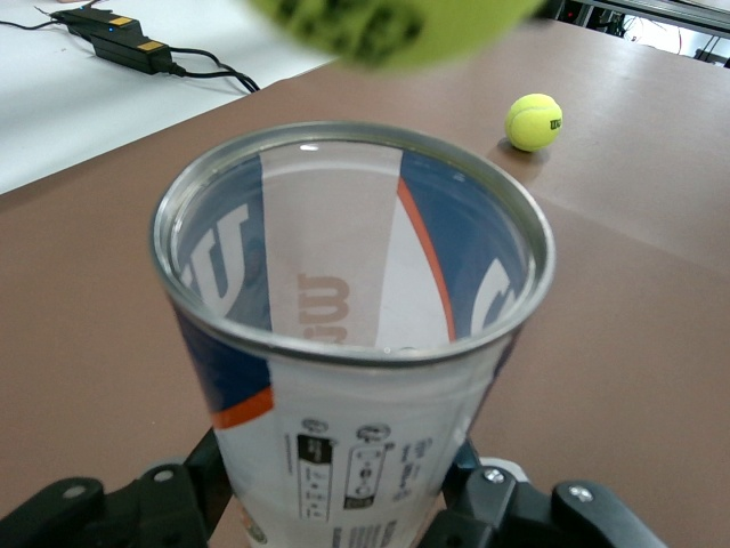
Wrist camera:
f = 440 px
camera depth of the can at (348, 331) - 16.8 cm
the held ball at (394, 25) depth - 13.3 cm
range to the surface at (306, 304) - 15.9 cm
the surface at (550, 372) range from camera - 32.3 cm
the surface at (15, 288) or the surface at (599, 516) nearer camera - the surface at (599, 516)
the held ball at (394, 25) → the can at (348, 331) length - 10.4 cm
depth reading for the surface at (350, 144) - 13.3 cm
